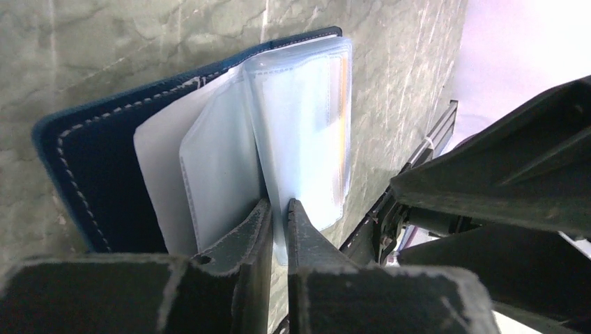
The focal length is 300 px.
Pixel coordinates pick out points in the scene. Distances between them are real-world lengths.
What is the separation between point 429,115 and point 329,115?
13.29 inches

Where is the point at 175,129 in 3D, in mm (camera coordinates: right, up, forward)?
(-39, 13, 99)

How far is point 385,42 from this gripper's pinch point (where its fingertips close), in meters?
0.169

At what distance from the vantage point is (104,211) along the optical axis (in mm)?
92

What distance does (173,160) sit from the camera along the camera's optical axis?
0.100m

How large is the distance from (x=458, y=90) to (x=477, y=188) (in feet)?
1.790

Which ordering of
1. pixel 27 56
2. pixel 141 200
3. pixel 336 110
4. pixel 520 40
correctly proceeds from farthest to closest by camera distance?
pixel 520 40 → pixel 336 110 → pixel 141 200 → pixel 27 56

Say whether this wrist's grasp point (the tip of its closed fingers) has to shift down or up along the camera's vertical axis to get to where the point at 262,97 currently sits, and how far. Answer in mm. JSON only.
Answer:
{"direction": "up", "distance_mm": 44}

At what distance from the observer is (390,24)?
0.241 m

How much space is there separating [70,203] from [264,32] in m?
0.099

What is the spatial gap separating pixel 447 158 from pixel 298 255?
7.9cm

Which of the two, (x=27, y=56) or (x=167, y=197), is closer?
(x=27, y=56)

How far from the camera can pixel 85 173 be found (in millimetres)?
86

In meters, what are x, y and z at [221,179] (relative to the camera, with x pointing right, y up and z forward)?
(-0.027, -0.004, 0.112)

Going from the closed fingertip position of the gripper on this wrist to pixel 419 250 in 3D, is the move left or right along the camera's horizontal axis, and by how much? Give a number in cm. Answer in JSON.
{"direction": "right", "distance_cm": 6.9}

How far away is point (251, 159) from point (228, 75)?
0.109ft

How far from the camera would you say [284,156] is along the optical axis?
12.8cm

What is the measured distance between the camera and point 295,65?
0.122 meters

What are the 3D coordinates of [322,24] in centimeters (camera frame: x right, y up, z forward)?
(1.5, 8.0, 16.6)

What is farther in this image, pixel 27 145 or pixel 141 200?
pixel 141 200

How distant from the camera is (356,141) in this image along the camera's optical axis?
242 millimetres

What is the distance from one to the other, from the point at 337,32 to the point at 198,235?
14.2cm

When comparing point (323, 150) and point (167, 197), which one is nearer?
point (167, 197)

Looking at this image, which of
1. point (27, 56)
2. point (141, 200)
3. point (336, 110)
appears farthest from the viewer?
point (336, 110)

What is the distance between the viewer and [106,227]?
0.306 feet

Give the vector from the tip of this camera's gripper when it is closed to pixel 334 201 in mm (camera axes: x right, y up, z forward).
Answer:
(28, -1, 19)

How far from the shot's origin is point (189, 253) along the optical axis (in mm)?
111
